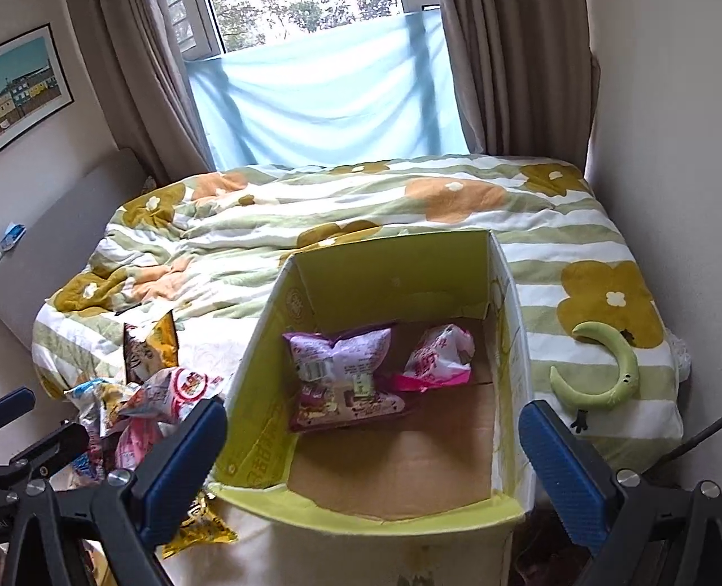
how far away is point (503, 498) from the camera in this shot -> Roughly 8 inches.
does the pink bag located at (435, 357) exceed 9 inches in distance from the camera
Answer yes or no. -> Yes.
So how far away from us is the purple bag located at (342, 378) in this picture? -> Roughly 12 inches.
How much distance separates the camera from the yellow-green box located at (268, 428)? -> Roughly 12 inches.
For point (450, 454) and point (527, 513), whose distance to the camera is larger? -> Point (450, 454).
